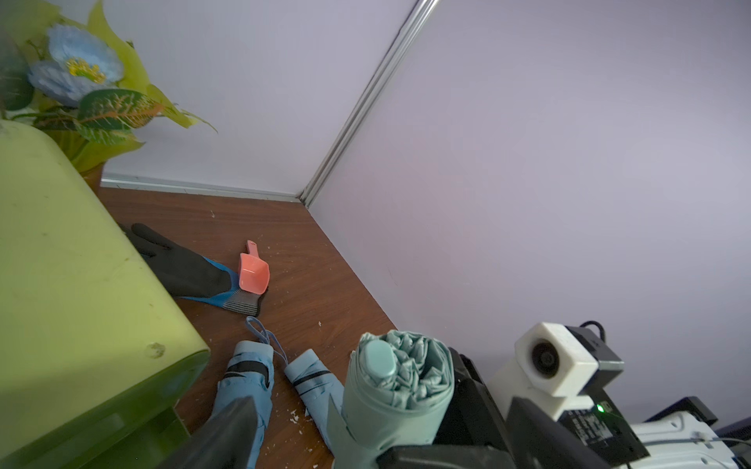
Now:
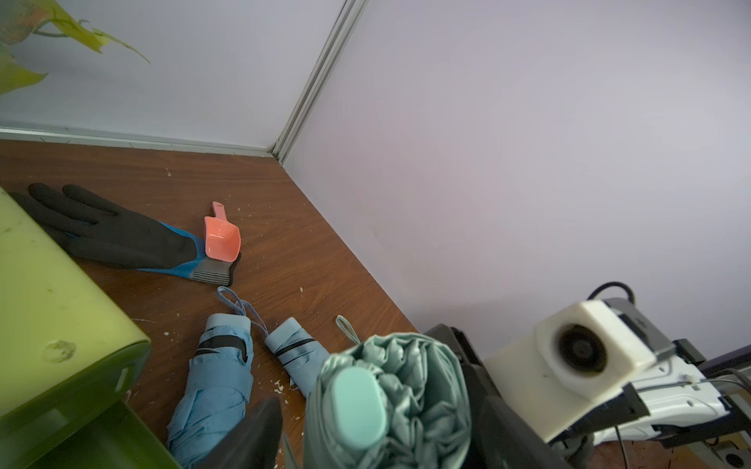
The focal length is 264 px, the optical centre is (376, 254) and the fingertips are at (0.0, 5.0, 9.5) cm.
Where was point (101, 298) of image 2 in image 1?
[179, 313]
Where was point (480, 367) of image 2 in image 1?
[481, 384]
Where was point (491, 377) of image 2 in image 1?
[491, 394]
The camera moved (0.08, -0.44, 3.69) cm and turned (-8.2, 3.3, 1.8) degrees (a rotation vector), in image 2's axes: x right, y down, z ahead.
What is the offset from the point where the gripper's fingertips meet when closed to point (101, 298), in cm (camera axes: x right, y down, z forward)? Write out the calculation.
Same point in image 1: (179, 313)
Lens distortion: small
Without the rotation = (179, 313) rotated by (8.2, -3.3, -1.8) degrees = (161, 283)
Disparity in x = 161 − 101 = 60 px
Pixels from centre = 161 − 376 = -215 px
Depth = (focal length × move right − pixels from centre × move ahead) ÷ disparity = (264 × 0.08 − (-215) × 3.69) ÷ 60 = (21.12 − (-793.35)) ÷ 60 = 814.47 ÷ 60 = 13.6 cm
Right of the camera ≈ -14.2 cm
Down from the camera ≈ 2.0 cm
From the fingertips = (right, down, depth) − fingertips = (-14.2, 2.0, 13.6) − (0.0, 5.0, 9.5) = (-14.2, -3.0, 4.1) cm
Between the fingers? no
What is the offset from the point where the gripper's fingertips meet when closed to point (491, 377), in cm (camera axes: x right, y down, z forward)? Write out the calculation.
Same point in image 1: (491, 394)
Lens distortion: small, but non-square pixels can throw off triangulation
Depth ≈ 16.0 cm
Right of the camera ≈ 7.0 cm
Down from the camera ≈ 7.0 cm
From the fingertips = (right, down, depth) − fingertips = (7.0, 7.0, 16.0) − (0.0, 5.0, 9.5) = (7.0, 2.0, 6.5) cm
Between the fingers? no
